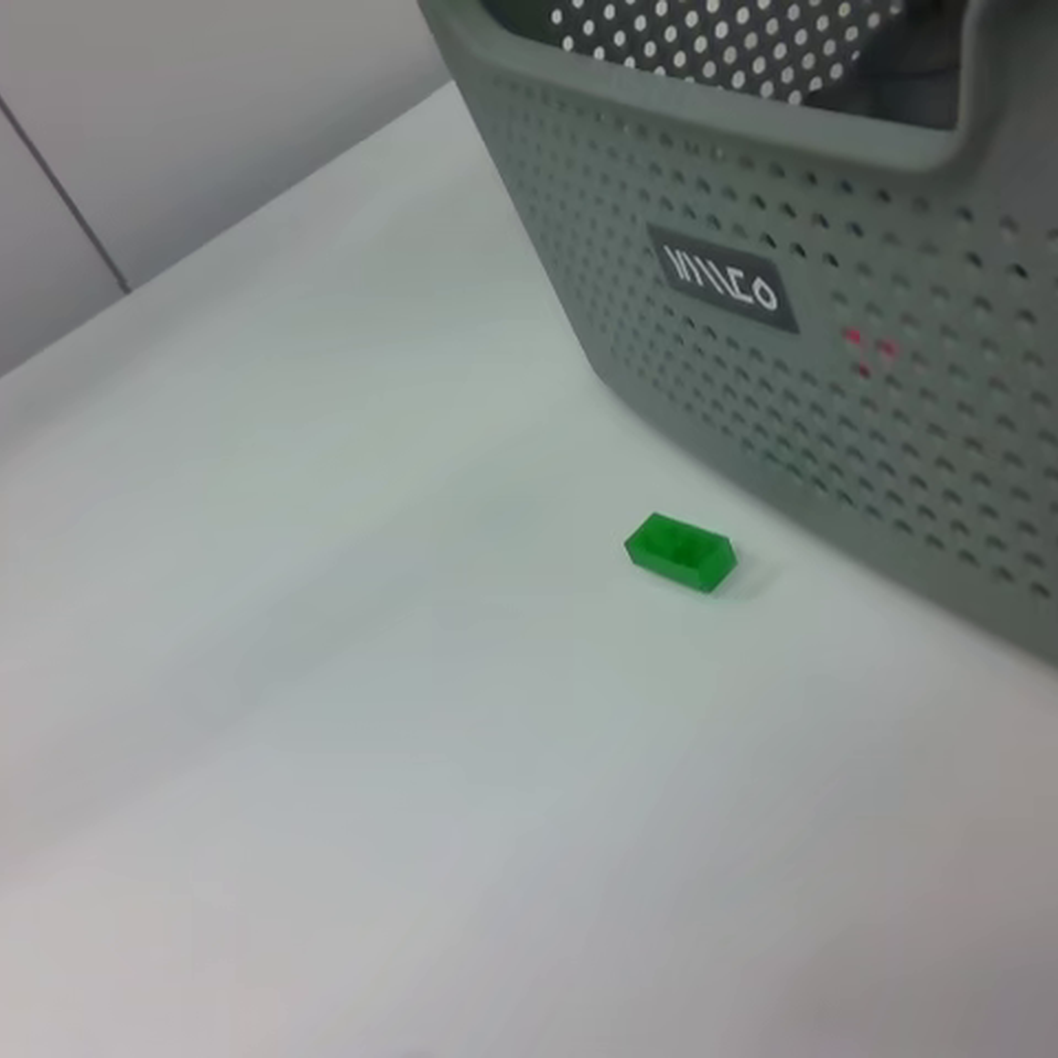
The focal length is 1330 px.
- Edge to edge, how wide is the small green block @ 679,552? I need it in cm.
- 1.8 centimetres.
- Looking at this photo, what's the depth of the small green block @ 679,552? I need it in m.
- 0.401 metres.
